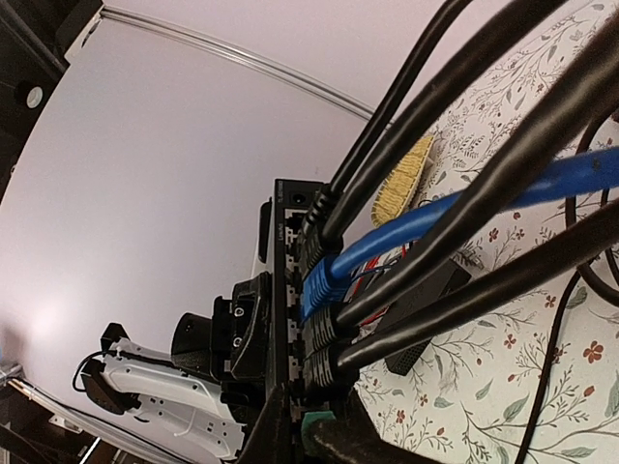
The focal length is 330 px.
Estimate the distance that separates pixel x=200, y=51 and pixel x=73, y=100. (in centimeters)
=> 35.9 cm
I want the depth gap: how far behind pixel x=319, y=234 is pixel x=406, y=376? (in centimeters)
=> 28.8 cm
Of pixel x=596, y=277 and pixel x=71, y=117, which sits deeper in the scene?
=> pixel x=71, y=117
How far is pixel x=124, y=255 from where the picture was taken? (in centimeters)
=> 67.7 cm
